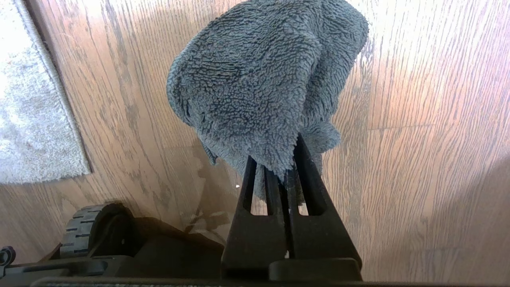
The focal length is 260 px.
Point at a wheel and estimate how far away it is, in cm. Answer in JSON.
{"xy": [103, 220], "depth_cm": 46.1}
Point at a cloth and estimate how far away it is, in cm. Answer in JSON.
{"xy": [41, 148], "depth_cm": 45.3}
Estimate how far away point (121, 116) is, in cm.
45.6
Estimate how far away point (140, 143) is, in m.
0.476
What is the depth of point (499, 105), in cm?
44.5
